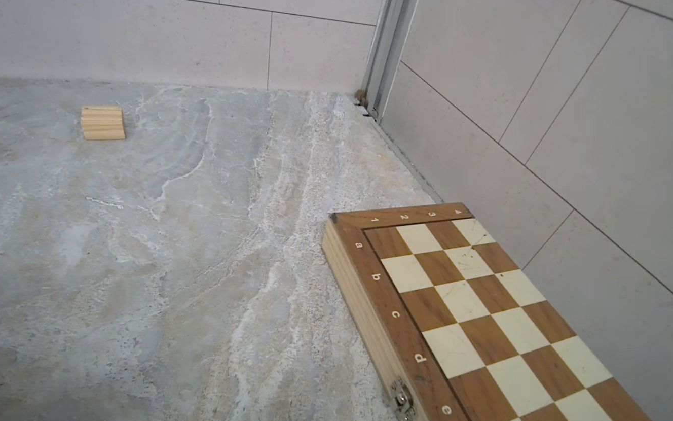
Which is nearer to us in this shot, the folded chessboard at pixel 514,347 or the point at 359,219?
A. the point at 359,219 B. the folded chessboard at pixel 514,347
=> B. the folded chessboard at pixel 514,347
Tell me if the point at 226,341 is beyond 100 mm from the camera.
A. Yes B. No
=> A. Yes
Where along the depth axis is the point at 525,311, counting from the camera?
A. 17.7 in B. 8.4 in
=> B. 8.4 in
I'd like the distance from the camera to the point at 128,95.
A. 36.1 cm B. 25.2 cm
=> A. 36.1 cm
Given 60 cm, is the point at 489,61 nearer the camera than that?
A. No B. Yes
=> B. Yes
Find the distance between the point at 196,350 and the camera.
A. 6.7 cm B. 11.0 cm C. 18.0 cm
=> C. 18.0 cm
